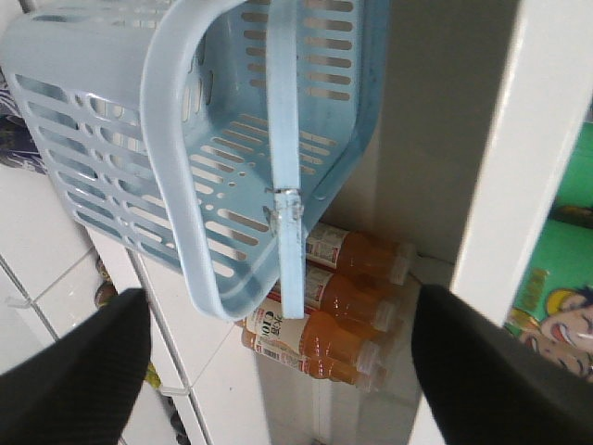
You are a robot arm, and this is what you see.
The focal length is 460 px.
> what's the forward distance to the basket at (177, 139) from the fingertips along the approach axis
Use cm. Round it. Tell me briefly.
11 cm from the fingertips.
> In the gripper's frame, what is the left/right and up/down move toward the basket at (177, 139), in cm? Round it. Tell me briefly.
You'd move 5 cm left and 2 cm up.
